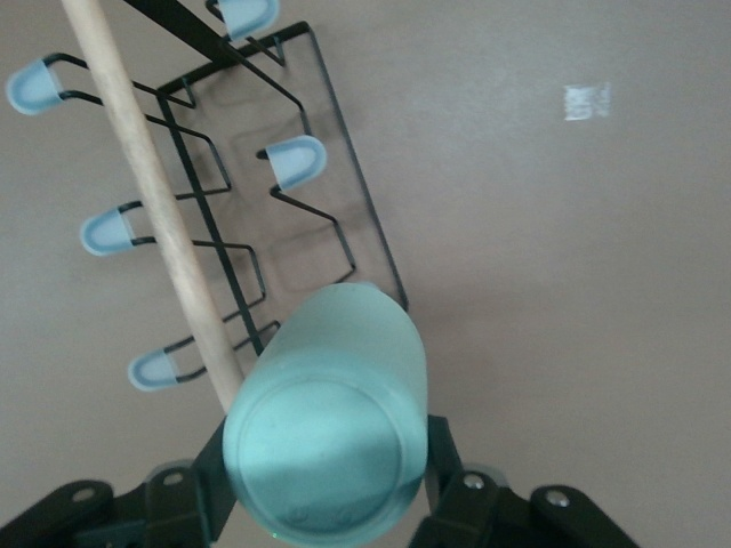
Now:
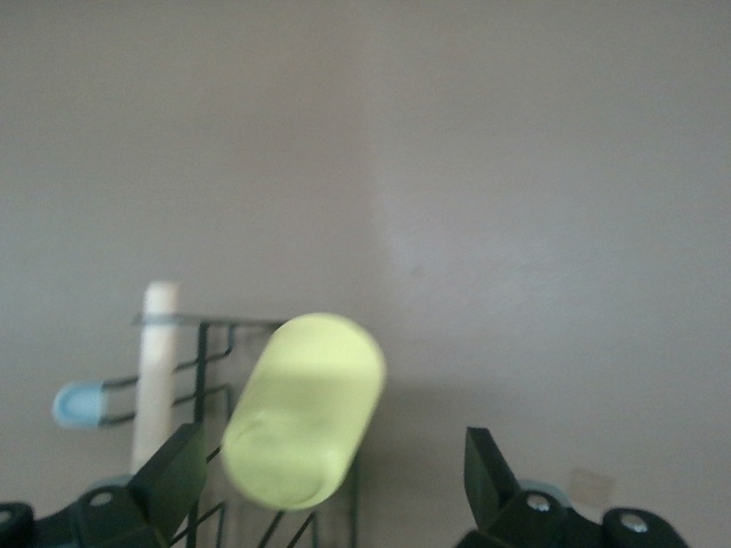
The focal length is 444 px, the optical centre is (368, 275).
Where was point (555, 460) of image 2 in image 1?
[539, 92]
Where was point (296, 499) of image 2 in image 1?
moved
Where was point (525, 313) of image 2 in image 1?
out of view
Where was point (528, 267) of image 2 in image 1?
out of view
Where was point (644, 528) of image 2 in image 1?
on the gripper
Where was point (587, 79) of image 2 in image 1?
out of view
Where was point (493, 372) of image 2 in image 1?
[454, 30]
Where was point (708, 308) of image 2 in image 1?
out of view
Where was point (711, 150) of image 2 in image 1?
out of view
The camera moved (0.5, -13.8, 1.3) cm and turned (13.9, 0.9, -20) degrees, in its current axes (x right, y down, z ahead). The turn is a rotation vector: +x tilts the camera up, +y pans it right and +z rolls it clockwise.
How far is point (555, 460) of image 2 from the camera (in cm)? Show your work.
Match in image 1: (539, 92)
Lens distortion: small
Without the rotation = (539, 92) rotated by (-13.9, -0.9, 20) degrees = (554, 270)
Parallax in y = 270 - 460 = -190 px
Pixels from centre = 270 - 275 = -5 px
Depth = (focal length · move down - pixels from centre · move ahead) / parallax = (444 · (-13.8) - (-5) · 1.3) / (-190) = (-6127.2 - (-6.5)) / (-190) = -6120.7 / (-190) = 32.2 cm
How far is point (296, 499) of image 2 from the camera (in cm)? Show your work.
Match in image 1: it moved, so can't triangulate
Depth ≈ 18.0 cm
